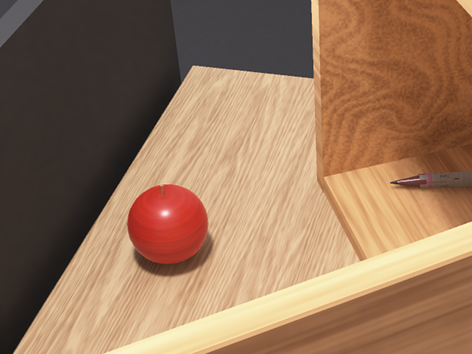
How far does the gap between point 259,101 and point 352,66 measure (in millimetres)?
199

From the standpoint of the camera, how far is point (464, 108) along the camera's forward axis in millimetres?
830

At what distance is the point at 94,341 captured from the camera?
2.408ft

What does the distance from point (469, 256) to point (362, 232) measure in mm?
455

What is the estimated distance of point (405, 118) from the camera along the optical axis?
0.820 metres

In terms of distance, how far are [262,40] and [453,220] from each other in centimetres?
150.5

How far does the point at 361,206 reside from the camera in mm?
803

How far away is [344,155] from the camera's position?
2.715 ft

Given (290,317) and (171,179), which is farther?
(171,179)

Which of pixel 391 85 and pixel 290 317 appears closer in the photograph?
pixel 290 317

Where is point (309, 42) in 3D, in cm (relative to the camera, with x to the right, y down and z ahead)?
(16.5, -30.3, 222.2)

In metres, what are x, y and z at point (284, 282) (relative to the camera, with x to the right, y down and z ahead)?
(0.038, 0.082, 0.767)

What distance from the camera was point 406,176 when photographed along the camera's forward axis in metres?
0.828

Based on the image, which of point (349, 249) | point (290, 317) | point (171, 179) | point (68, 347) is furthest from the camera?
point (171, 179)

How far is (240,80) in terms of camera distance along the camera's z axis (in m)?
0.993

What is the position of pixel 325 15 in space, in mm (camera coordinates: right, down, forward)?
(67, -121, 740)

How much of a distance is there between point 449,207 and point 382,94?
0.106 metres

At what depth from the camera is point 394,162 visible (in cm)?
84.4

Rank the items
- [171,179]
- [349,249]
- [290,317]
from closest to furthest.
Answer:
1. [290,317]
2. [349,249]
3. [171,179]

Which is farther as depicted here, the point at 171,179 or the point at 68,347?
the point at 171,179

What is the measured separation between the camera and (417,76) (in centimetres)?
79.6

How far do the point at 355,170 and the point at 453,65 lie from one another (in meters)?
0.120

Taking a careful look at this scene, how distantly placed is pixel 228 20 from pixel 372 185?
1.556 m
